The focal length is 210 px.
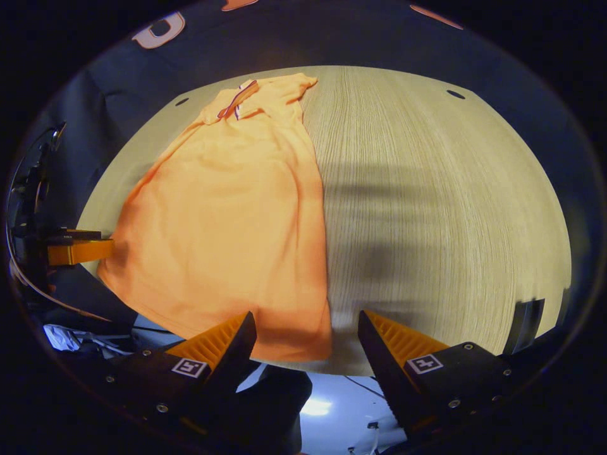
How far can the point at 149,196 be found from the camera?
218 millimetres

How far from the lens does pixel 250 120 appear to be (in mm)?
261

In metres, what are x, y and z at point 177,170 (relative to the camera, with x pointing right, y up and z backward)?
(-0.172, 0.090, -0.230)

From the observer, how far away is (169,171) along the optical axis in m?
0.233

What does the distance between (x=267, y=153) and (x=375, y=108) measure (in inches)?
7.86

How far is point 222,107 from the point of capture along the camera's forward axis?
0.949 ft

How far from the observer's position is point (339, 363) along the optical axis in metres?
0.126

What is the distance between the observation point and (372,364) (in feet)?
0.315

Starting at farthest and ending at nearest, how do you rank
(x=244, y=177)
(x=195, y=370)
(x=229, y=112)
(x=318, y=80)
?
(x=318, y=80)
(x=229, y=112)
(x=244, y=177)
(x=195, y=370)

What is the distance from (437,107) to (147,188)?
1.702 ft

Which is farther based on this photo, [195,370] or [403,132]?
[403,132]

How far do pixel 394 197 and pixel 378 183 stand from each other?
0.023 m

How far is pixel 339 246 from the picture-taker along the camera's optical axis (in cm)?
16.7

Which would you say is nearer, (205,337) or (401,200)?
(205,337)

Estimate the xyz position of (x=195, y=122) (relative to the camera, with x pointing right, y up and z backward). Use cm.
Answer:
(-18.9, 21.2, -27.6)

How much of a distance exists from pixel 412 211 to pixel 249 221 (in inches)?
6.03

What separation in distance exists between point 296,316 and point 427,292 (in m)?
0.111

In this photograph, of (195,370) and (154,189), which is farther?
(154,189)

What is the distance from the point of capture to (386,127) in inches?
8.96

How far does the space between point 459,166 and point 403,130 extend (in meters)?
0.093

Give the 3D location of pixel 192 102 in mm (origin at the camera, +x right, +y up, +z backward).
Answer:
(-324, 424, -418)

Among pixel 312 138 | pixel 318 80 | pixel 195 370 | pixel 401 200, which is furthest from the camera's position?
pixel 318 80

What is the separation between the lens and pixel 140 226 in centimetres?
20.0
